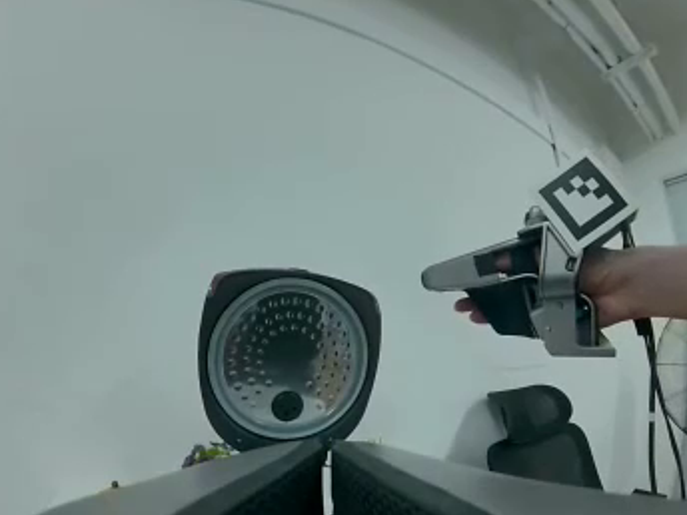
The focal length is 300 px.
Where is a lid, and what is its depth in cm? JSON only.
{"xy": [288, 360], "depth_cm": 42.8}
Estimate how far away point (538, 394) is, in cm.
82.8
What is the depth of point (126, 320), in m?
0.54
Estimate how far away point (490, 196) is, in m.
0.99
